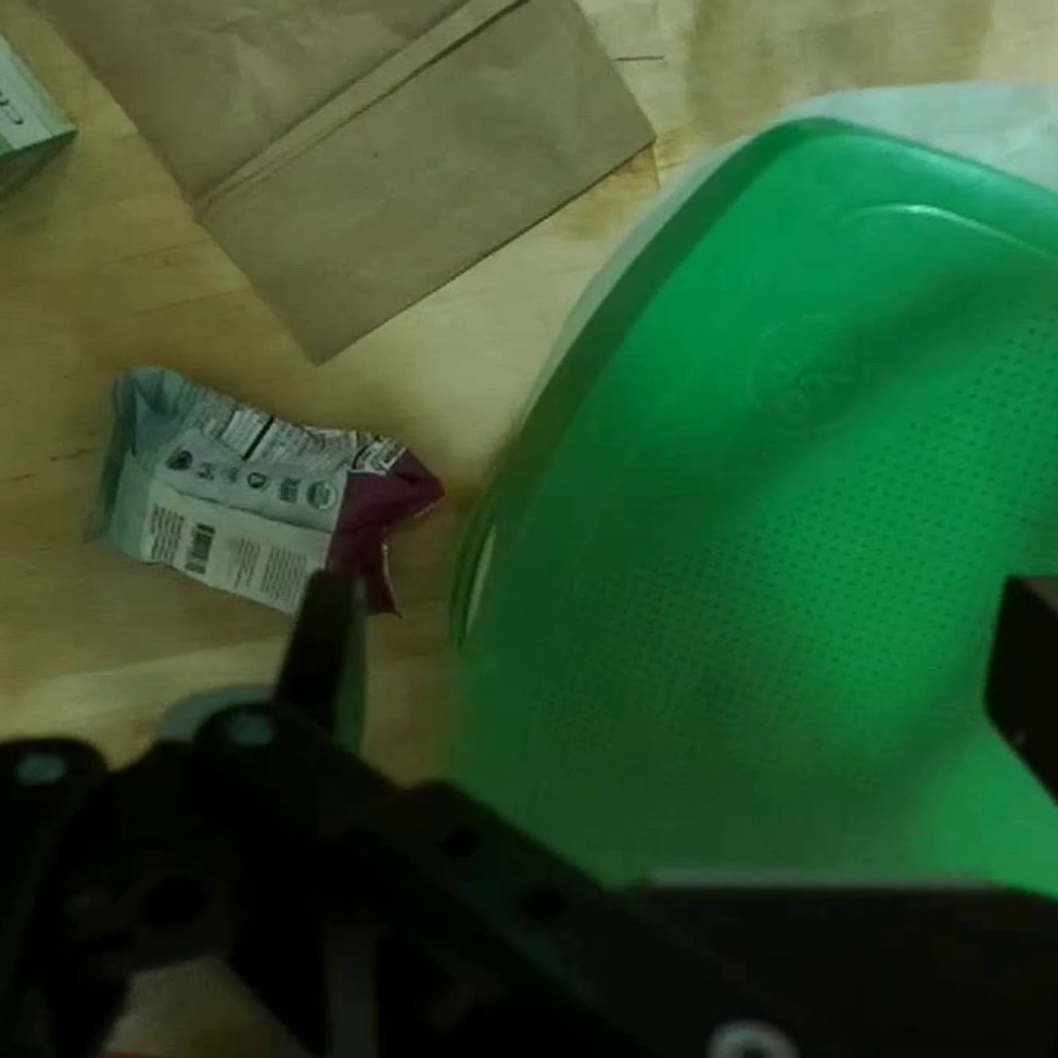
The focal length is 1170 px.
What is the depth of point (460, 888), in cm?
8.6
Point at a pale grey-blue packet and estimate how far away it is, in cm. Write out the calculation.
Position in the image: (246, 492)
Edge pixels: (108, 454), (388, 541)
Apparent span = √((388 − 108)² + (541 − 454)²) = 293 px
Physical span ≈ 12.2 cm
Distance from the camera = focal length × physical span ÷ apparent span = 1170 × 12.2 ÷ 293 = 48.7 cm
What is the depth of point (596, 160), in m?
0.457
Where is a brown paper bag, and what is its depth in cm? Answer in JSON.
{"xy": [382, 115], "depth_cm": 45.5}
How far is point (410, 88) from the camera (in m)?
0.450
